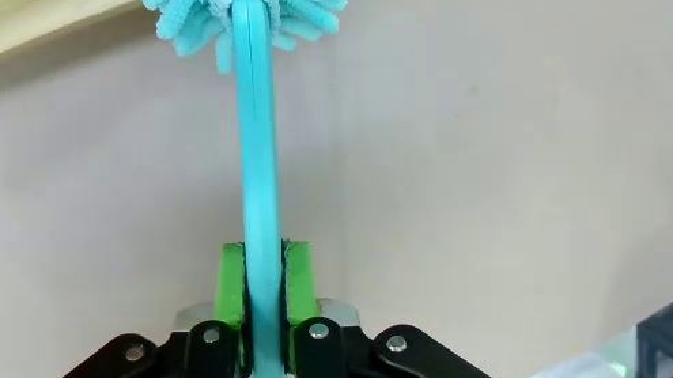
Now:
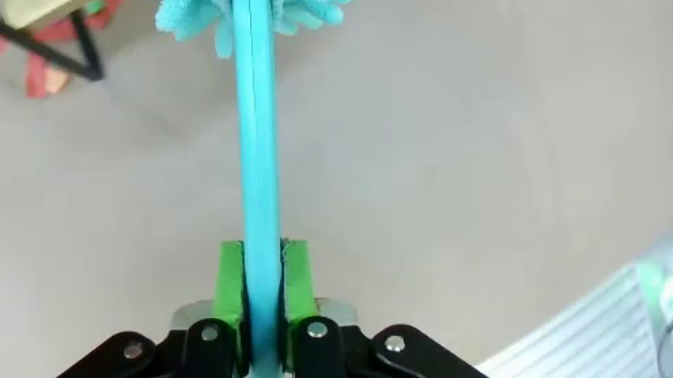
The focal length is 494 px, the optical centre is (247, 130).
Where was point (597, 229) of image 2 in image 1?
out of view
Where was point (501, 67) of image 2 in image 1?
[301, 199]
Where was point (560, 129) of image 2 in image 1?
[365, 276]
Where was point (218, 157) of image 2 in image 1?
[5, 235]
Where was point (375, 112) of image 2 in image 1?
[146, 224]
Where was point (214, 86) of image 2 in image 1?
[6, 170]
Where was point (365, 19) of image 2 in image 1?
[151, 127]
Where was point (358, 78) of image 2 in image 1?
[133, 187]
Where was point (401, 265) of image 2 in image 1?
hidden
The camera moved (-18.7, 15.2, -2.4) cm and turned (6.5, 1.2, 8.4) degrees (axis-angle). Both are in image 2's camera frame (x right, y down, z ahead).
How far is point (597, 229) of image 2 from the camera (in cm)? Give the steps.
Same point in image 1: out of view, so can't triangulate
Depth ≈ 39.8 cm
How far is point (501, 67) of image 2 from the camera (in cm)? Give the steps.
Same point in image 1: (301, 199)
Lens distortion: too large to triangulate
Depth ≈ 41.2 cm
